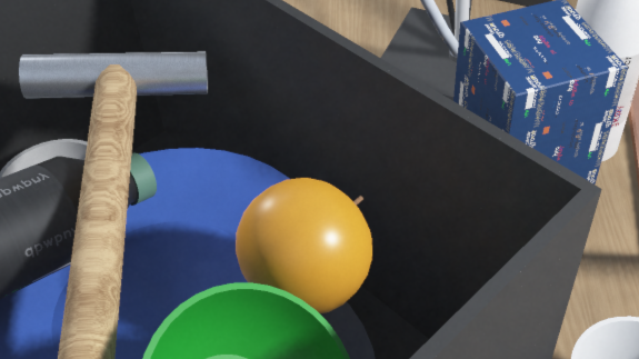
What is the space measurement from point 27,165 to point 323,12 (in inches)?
14.06

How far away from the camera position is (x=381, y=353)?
1.828 ft

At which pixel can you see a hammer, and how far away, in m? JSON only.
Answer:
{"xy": [101, 209], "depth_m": 0.425}

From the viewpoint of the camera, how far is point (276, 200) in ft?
1.297

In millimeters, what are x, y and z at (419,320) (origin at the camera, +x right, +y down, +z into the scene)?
(69, 98, 558)

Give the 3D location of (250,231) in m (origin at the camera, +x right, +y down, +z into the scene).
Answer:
(-0.033, 0.025, 0.396)

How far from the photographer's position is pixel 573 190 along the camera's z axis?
367 mm

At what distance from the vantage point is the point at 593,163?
19.22 inches

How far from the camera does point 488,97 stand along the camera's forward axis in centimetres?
45.7

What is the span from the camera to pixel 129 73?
506 millimetres

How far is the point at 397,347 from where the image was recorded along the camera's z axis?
560 millimetres

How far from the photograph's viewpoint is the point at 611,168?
2.186 feet
